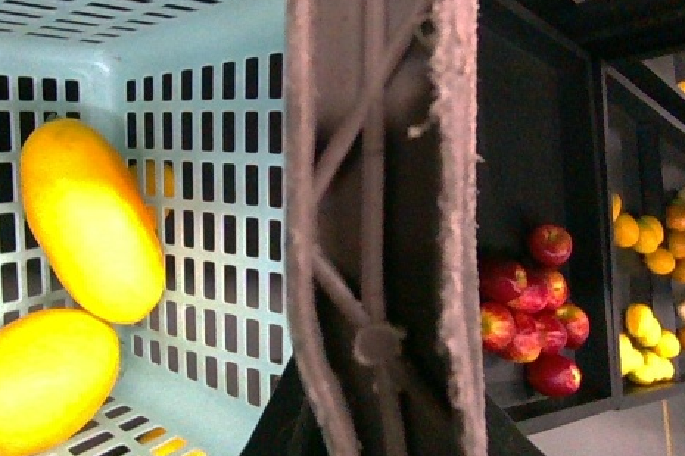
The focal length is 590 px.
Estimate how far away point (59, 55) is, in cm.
31.5
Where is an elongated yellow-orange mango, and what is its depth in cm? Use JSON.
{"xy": [92, 216], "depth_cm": 28.7}
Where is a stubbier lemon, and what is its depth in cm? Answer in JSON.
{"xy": [34, 383], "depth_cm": 27.3}
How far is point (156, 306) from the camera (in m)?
0.332
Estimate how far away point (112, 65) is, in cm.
33.5
